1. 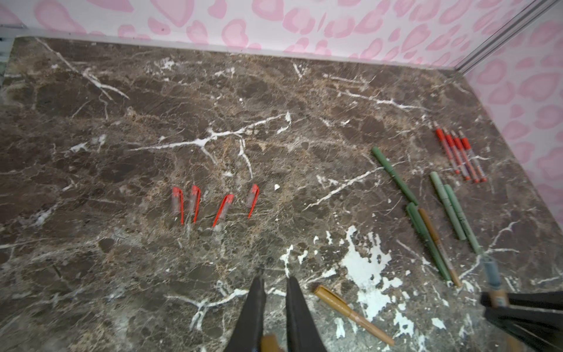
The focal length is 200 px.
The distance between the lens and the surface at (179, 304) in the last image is 24.4 cm.
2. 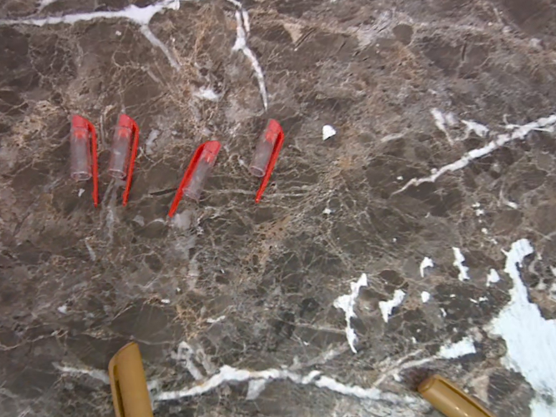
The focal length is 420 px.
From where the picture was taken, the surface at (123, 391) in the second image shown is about 20.3 cm away.
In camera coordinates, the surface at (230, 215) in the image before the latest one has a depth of 29.8 cm.
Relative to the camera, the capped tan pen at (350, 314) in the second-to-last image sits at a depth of 28.4 cm.
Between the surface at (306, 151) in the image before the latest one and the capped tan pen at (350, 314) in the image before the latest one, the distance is 25.2 cm.
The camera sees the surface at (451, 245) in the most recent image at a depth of 27.9 cm.
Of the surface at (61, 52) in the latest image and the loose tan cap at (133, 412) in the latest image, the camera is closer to the loose tan cap at (133, 412) in the latest image.
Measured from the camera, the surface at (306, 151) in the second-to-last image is 37.7 cm away.
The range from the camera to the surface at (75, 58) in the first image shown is 32.0 cm.
